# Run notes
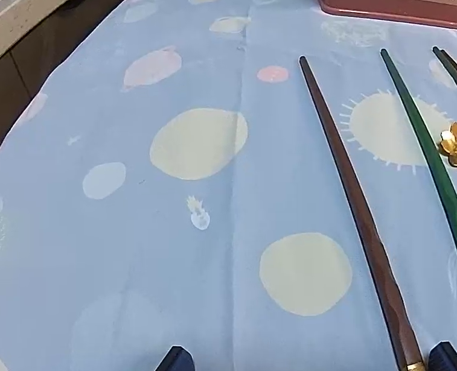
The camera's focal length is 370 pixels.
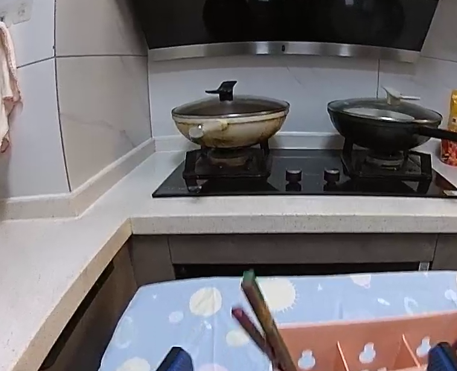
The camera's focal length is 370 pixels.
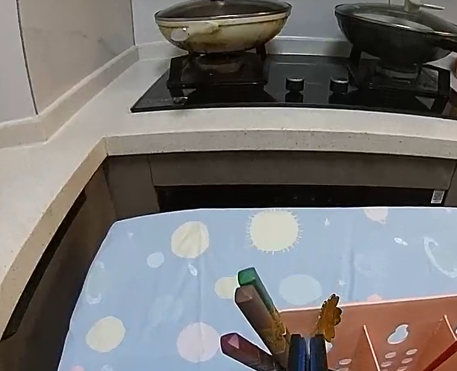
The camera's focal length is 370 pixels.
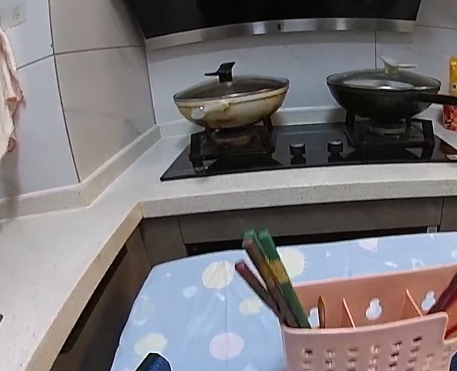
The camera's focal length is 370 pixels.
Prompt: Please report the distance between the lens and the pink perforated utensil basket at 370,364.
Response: 269 mm

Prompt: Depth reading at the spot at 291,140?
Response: 1054 mm

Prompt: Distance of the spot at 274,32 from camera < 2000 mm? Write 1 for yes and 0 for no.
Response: 1

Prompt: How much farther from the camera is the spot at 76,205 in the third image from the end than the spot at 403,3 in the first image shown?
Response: 528 mm

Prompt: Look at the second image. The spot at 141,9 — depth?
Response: 1050 mm

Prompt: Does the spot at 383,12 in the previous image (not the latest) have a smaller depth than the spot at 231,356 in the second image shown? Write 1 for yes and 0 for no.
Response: 0

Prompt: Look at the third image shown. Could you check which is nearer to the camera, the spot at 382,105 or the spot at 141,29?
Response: the spot at 382,105

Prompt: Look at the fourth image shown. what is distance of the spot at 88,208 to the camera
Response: 811 mm

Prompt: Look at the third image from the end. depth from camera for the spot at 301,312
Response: 512 mm

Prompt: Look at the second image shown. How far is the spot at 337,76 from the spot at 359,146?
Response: 327 mm

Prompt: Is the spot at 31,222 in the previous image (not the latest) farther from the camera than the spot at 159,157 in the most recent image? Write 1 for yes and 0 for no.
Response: 0

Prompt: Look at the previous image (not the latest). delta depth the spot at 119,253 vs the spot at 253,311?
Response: 347 mm

